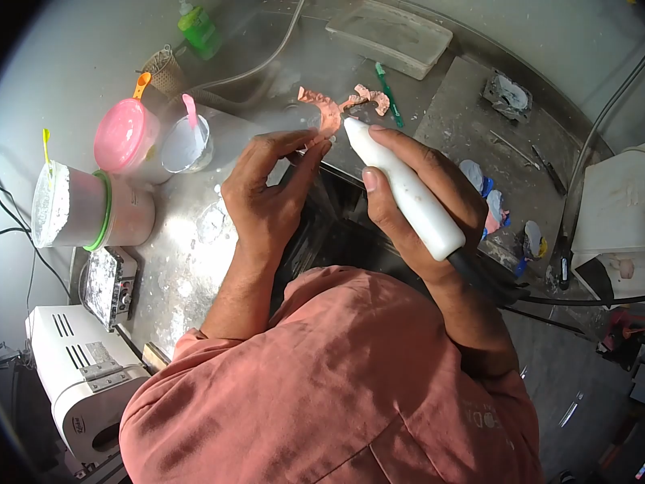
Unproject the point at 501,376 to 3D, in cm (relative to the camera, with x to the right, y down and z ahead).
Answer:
(23.1, 17.8, 22.6)

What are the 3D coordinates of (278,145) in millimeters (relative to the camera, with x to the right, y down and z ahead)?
(-37, -79, 190)

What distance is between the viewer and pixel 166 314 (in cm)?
50.5

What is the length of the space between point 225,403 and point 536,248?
1.818ft

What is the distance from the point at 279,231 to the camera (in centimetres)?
23.0

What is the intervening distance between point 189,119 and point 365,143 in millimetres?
442

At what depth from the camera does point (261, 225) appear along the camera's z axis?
217 millimetres

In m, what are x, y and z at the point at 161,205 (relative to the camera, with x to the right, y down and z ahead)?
(-0.405, -0.090, 0.519)

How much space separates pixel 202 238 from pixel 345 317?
39.4 cm

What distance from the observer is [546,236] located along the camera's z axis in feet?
1.26

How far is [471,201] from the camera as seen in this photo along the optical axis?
0.14 metres

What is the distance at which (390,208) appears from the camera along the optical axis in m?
0.15

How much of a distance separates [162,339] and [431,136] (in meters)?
0.78

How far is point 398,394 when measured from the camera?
0.16m

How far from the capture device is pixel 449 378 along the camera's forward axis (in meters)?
0.18

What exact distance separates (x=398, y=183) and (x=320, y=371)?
0.484ft

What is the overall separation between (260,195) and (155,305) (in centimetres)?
52.2

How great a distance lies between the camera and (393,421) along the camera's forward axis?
0.14 m
